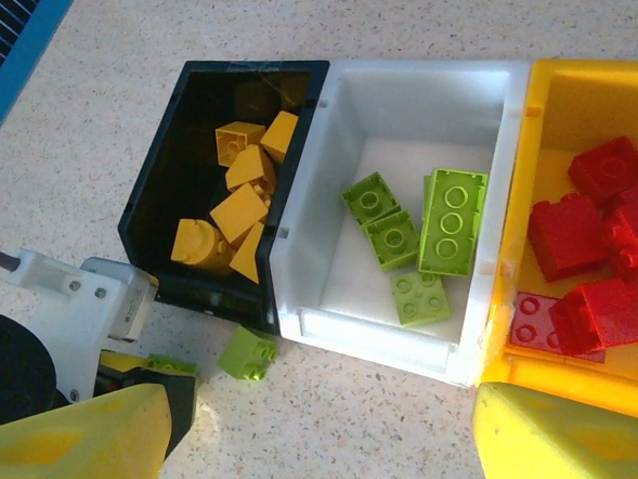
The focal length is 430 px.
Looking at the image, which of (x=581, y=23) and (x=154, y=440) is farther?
(x=581, y=23)

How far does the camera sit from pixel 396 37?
1.217 feet

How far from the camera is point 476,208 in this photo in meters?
0.255

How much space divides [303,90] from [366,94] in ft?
0.154

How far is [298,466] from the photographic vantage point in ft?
0.908

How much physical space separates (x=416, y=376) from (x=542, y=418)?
0.212 meters

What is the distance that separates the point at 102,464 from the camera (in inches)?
2.56

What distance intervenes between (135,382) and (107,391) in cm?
1.7

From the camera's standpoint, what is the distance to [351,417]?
0.277 m

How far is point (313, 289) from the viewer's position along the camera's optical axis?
0.955ft

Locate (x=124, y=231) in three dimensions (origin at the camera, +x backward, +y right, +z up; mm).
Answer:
(-289, -134, 6)

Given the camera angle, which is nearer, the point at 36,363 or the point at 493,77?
the point at 36,363

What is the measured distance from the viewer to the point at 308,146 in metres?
0.264

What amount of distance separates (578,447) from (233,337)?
0.248m

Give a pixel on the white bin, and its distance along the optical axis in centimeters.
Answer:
(399,347), 24.4 centimeters

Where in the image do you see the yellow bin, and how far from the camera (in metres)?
(572, 76), 0.227 metres

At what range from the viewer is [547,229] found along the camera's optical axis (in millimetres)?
245

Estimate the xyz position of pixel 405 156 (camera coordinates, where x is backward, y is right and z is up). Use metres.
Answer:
(-0.325, 0.066, 0.063)
